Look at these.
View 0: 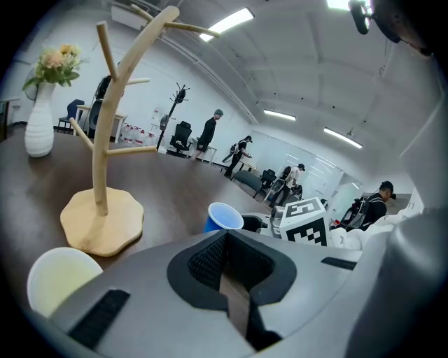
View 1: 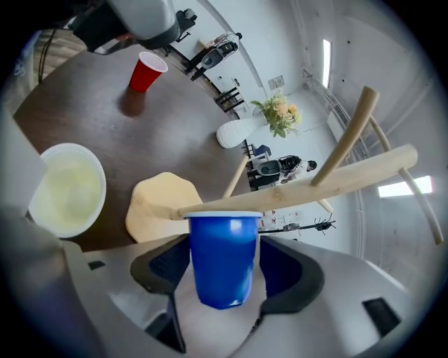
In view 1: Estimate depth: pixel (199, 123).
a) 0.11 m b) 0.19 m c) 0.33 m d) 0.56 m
c
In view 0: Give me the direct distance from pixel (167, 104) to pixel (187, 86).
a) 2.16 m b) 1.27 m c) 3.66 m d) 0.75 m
d
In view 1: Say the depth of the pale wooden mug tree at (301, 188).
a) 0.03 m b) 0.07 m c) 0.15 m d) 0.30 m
b
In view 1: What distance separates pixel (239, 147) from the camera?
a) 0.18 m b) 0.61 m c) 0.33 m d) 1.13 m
b
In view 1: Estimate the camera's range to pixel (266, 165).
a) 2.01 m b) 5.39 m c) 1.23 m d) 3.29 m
a
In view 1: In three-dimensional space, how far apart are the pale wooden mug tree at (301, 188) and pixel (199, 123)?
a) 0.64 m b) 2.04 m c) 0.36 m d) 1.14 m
c
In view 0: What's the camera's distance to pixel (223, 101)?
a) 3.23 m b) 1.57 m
a
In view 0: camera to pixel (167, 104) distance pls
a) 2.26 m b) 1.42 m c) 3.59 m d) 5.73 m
a
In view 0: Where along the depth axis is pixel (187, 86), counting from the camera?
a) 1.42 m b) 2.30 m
b
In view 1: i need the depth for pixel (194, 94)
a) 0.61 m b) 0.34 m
b
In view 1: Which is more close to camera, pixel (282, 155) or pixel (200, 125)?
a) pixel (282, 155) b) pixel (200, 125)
b
